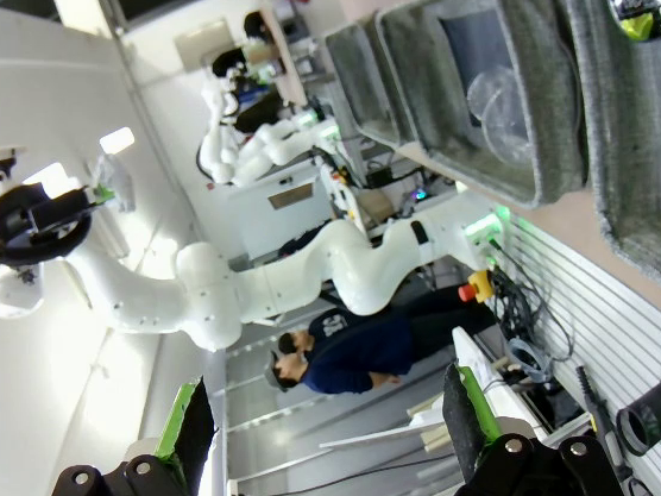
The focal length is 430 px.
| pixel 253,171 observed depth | 7.7 ft |
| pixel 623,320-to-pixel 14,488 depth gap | 2.3 ft |
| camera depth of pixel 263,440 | 12.3 ft |
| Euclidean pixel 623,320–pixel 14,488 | 7.1 ft |
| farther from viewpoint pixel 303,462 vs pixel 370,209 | pixel 303,462 |
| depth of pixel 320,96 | 7.9 ft |
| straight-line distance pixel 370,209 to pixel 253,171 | 2.4 ft |
